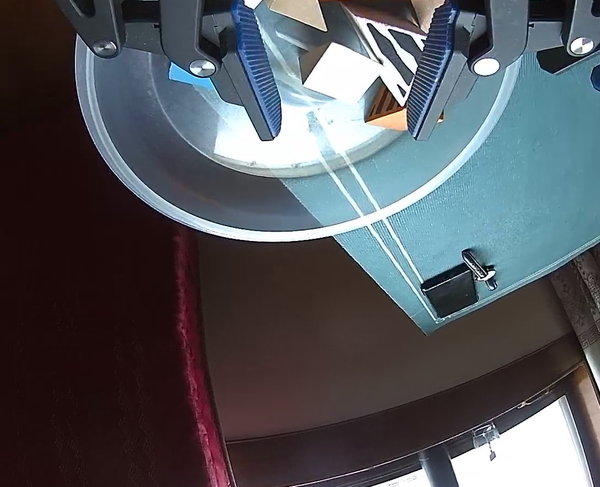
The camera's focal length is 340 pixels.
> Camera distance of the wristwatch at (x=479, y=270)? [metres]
0.397 metres, roughly.
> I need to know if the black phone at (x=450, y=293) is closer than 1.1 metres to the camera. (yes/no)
yes
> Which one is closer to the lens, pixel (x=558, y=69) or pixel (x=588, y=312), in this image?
It's pixel (x=558, y=69).
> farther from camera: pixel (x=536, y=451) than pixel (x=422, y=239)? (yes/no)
yes
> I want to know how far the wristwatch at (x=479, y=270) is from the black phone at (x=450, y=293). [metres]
The distance is about 0.071 metres.
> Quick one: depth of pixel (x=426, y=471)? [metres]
Looks like 0.606 metres.
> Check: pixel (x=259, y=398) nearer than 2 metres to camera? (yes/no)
yes
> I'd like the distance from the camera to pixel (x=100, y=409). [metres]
Somewhere near 0.329 metres.
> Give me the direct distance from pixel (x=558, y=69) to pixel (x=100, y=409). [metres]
approx 0.512 metres
